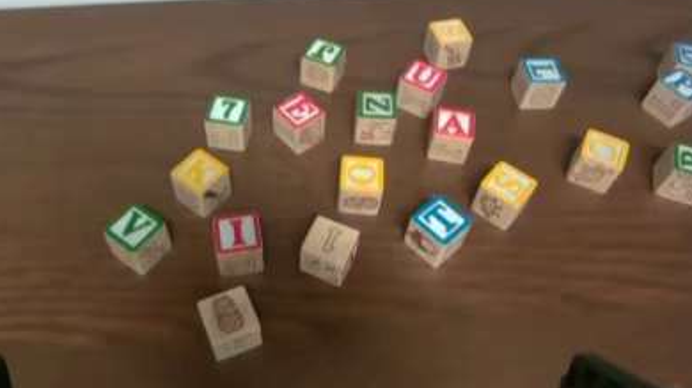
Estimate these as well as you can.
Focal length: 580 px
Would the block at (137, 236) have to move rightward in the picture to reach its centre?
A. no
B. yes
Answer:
B
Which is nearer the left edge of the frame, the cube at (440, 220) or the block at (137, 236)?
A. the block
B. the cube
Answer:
A
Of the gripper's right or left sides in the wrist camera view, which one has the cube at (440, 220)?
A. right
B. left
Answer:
A
